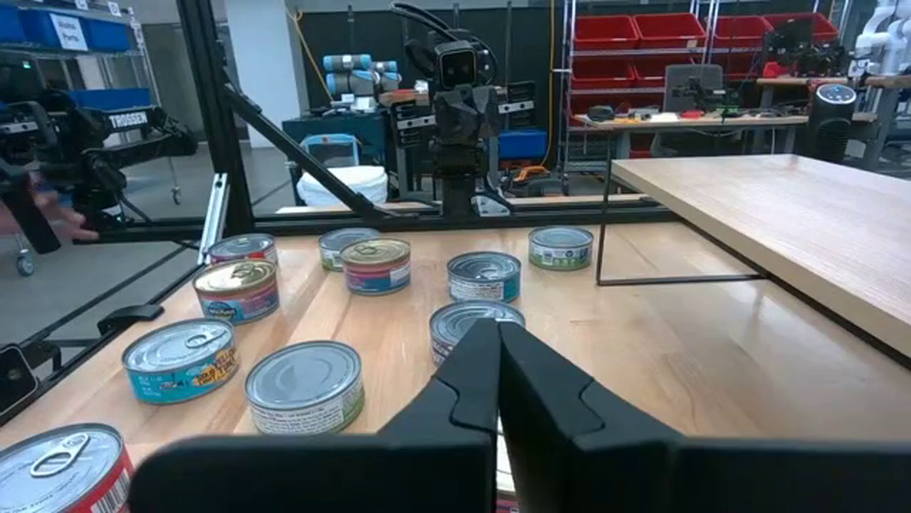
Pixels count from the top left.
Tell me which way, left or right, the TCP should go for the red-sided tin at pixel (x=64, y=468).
Looks like left.
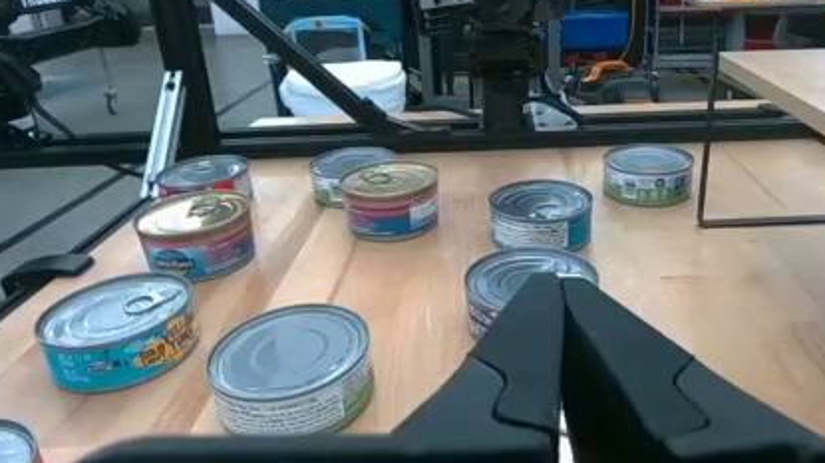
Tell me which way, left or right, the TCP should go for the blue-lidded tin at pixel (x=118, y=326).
Looks like left.
